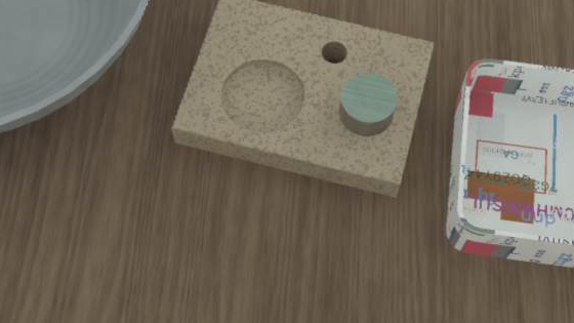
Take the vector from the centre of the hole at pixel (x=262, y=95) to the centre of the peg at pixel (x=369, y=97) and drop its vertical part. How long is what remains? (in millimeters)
45

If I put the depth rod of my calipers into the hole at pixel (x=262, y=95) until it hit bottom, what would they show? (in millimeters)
4

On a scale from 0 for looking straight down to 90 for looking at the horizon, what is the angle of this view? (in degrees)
26

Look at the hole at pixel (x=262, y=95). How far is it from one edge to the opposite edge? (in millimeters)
36

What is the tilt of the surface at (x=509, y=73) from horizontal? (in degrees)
90

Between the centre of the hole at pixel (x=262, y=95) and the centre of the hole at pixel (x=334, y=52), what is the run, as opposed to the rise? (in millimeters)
38

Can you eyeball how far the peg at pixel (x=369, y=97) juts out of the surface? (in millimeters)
12

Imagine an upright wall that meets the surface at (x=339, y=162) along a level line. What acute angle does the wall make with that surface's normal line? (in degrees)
1

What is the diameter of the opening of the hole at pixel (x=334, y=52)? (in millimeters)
11

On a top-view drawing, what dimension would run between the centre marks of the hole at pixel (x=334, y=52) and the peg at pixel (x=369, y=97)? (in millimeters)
33

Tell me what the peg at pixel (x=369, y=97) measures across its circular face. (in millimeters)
23

